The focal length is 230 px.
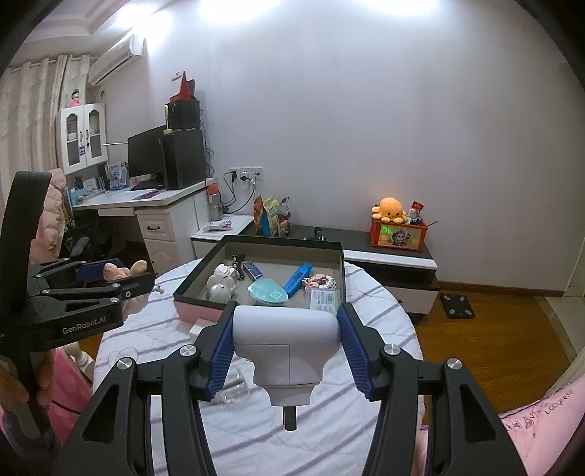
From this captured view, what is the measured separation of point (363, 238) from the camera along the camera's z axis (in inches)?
52.66

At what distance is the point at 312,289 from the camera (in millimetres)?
383

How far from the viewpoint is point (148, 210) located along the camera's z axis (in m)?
1.124

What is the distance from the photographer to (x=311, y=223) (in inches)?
59.47

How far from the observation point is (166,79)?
1216 mm

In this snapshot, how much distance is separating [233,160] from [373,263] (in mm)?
1119

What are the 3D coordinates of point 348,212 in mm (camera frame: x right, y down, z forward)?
(391, -250, 1411)

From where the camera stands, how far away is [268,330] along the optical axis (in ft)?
0.307

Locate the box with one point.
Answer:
(197, 293)

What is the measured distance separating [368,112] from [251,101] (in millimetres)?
730

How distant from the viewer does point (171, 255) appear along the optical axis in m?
1.252

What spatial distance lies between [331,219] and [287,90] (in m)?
0.890

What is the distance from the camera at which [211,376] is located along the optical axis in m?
0.067

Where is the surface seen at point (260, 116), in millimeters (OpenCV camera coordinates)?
(-174, -854, 1250)

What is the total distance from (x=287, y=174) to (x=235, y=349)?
140.9 centimetres

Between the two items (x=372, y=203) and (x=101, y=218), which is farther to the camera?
(x=101, y=218)

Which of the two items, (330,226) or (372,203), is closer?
(372,203)

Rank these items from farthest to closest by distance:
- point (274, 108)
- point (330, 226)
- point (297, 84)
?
point (330, 226) → point (274, 108) → point (297, 84)

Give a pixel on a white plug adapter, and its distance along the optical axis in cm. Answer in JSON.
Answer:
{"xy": [245, 173], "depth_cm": 145.2}
